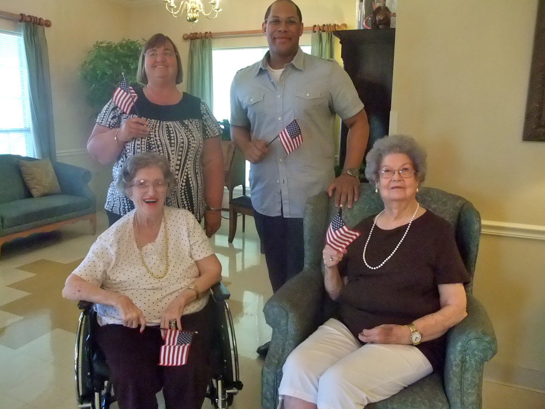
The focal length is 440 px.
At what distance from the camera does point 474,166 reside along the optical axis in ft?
6.47

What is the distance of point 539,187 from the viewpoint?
1890mm

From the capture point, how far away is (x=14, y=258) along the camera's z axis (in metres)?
3.95

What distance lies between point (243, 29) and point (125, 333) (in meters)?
4.67

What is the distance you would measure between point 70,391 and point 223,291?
1014 mm

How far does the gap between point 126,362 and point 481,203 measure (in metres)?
1.62

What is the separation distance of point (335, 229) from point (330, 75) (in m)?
0.77

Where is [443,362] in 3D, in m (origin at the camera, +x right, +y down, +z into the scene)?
(0.58, 0.53, 1.48)

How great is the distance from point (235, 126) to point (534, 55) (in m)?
1.31

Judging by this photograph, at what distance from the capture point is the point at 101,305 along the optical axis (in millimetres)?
1640

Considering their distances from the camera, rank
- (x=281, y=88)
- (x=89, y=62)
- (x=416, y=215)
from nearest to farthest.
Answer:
(x=416, y=215) → (x=281, y=88) → (x=89, y=62)

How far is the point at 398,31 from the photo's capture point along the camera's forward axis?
200 centimetres

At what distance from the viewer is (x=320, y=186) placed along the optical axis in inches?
78.1

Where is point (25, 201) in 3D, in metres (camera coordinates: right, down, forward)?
(-2.39, -0.03, 4.26)

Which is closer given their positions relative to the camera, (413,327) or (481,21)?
(413,327)

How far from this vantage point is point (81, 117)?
5.54 meters

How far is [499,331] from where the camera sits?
2.08 m

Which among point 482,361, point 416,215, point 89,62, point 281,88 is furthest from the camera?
point 89,62

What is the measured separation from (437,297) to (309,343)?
0.48 m

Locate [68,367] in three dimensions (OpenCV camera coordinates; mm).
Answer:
(-1061, 846, 2287)

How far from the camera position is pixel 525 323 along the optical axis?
6.64 feet

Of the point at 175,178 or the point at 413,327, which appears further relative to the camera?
the point at 175,178

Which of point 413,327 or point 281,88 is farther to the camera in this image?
point 281,88
